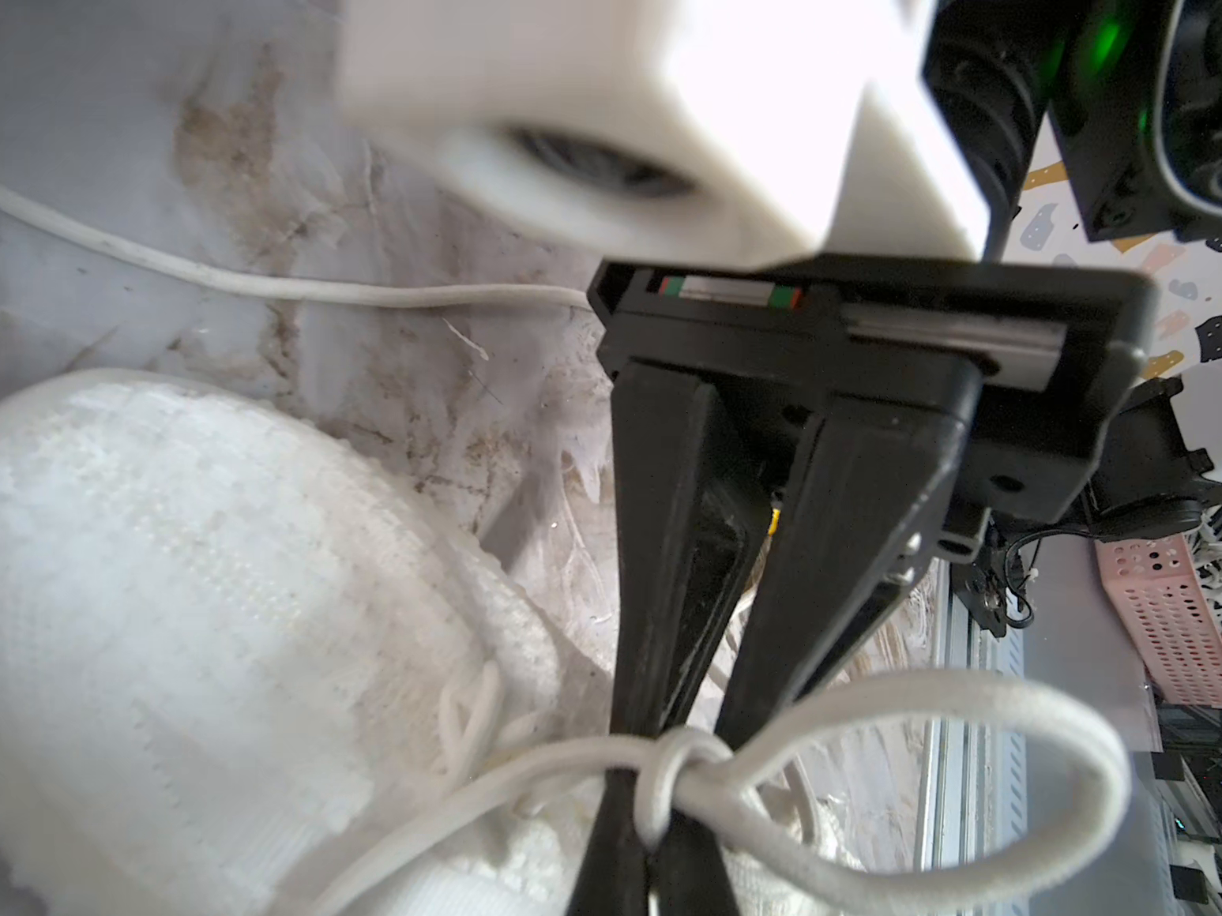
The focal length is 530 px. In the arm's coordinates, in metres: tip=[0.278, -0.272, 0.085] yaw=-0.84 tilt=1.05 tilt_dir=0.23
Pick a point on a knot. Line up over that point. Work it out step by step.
Knot: at (671, 755)
Going straight down, the gripper lands at: (652, 794)
Gap right in the image ≈ -0.009 m (measured parallel to the ground, though from here the point appears right of the landing spot)
Gap up in the image ≈ 0.007 m
Image right, in the arm's axes = (cos(yaw), sin(yaw)) = (cos(-0.84), sin(-0.84)) = (0.667, -0.745)
Image up, in the arm's axes = (-sin(yaw), cos(yaw)) = (0.745, 0.667)
Move = gap right * image right + gap up * image up = -0.009 * (0.667, -0.745) + 0.007 * (0.745, 0.667) = (-0.001, 0.011) m
Target = tip + move = (0.278, -0.272) + (-0.001, 0.011) = (0.277, -0.261) m
Distance to move = sqrt((-0.001)^2 + 0.011^2) = 0.011 m
Lined up to begin with (within 0.02 m)? 0.011 < 0.02, so yes
